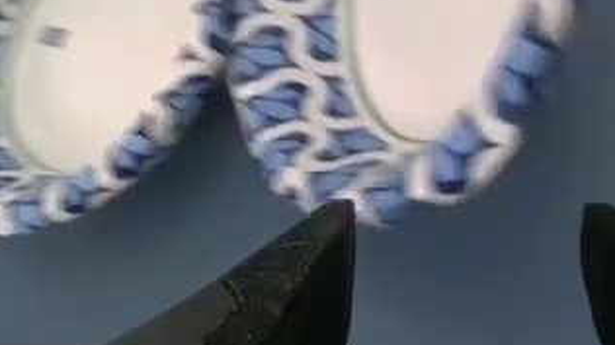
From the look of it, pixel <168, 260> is 307 mm from the camera.
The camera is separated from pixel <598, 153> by 228 mm.
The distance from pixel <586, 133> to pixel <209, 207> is 170 mm.
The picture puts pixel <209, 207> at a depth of 303 mm.
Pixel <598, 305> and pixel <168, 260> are 241 mm apart.
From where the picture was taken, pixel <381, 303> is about 254 mm away.
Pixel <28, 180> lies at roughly 311 mm from the camera.
